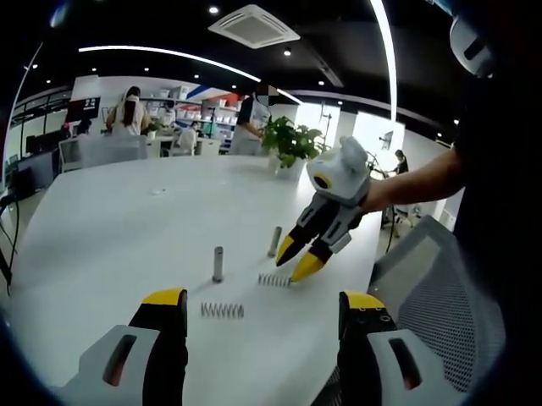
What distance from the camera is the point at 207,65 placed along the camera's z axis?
375.6 cm

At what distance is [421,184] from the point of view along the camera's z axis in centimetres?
21.6

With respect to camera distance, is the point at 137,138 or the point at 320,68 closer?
the point at 137,138

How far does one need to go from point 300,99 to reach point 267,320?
6.570 metres

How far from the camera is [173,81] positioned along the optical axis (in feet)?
11.698

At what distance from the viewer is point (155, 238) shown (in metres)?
0.283

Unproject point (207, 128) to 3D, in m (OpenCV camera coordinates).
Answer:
(-1.450, -1.944, 3.818)

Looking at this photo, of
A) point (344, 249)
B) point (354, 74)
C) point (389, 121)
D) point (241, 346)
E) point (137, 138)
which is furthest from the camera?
point (389, 121)

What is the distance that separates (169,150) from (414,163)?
5.752m

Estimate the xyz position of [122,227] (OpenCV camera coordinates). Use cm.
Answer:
(-29.6, 3.7, 27.7)

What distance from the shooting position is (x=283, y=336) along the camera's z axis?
172mm

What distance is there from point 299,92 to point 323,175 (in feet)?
20.432

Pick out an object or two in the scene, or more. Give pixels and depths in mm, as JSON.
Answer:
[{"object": "plant", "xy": [292, 139], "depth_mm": 862}]

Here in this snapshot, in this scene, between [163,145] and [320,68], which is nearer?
[163,145]

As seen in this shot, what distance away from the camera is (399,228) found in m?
2.850

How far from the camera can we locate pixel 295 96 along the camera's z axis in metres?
5.271

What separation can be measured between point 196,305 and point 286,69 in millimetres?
5433

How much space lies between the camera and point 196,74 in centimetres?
383.7
